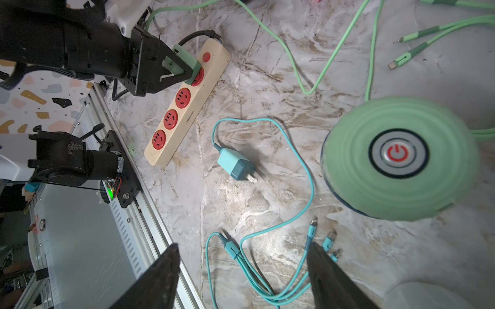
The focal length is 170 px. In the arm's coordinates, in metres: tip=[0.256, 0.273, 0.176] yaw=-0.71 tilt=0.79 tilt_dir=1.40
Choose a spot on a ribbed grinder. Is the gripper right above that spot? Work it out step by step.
Ribbed grinder: at (354, 171)
Where the gripper would land: (295, 217)
Error right in the picture ≈ 0.059 m
Error up in the picture ≈ 0.042 m
Picture right, in the arm's axes = (cos(yaw), sin(yaw)) = (cos(-0.71), sin(-0.71)) = (0.758, -0.652)
Picture up, in the arm's axes = (-sin(yaw), cos(yaw)) = (0.652, 0.758)
Move = error right · picture right + error up · picture up = 0.059 · (0.758, -0.652) + 0.042 · (0.652, 0.758) = (0.072, -0.007) m
New position = tip + move = (0.256, 0.273) + (0.072, -0.007) = (0.328, 0.266) m
Length of the move = √(0.072² + (-0.007)²) = 0.072 m
Lined up (within 0.02 m)? 0.072 ≥ 0.02, so no
